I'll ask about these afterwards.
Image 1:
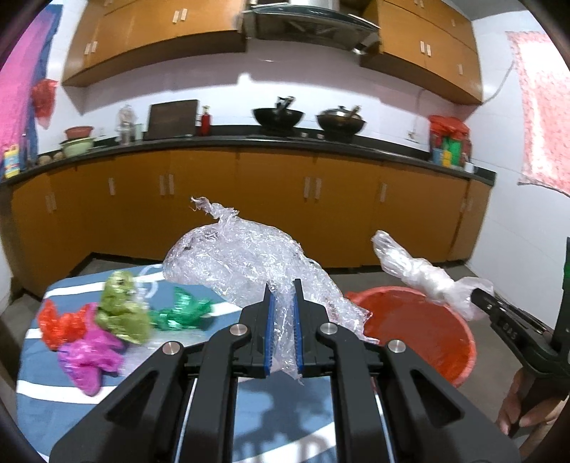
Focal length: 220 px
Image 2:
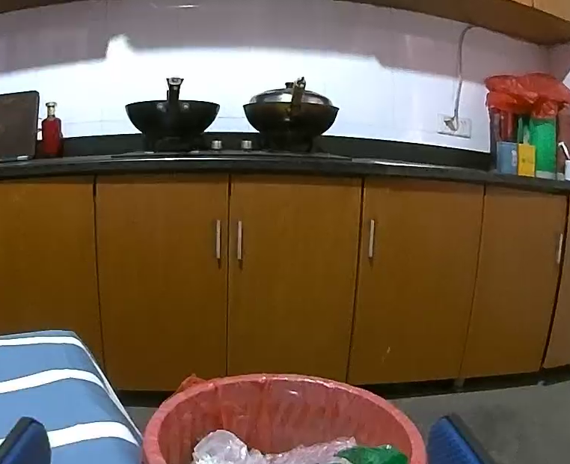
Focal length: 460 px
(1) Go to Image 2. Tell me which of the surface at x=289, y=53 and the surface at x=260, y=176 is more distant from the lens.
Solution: the surface at x=289, y=53
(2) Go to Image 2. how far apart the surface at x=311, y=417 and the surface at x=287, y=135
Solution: 1.1m
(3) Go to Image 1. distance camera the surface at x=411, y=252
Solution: 1.3m
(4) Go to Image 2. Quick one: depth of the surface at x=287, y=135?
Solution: 1.5m
